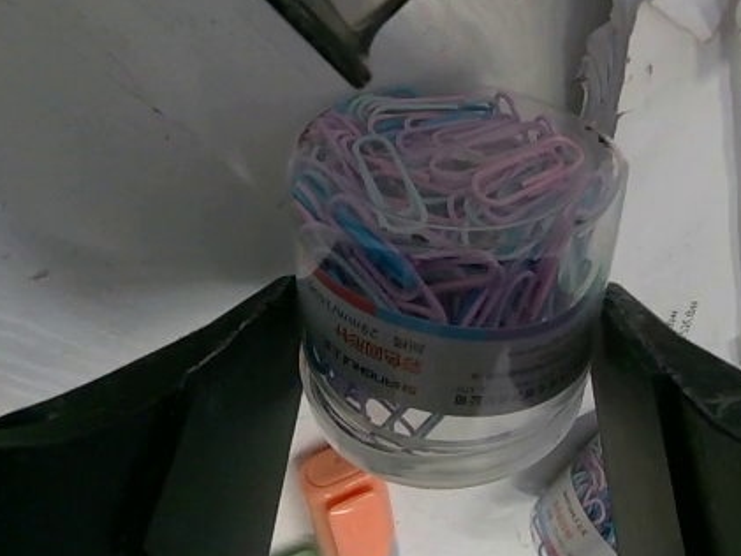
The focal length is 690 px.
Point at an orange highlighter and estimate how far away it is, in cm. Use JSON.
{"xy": [349, 495], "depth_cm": 18.6}
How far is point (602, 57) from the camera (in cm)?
14.1
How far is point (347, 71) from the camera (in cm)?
13.2
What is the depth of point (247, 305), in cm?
11.7
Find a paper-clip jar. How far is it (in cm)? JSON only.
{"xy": [453, 231], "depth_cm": 10.3}
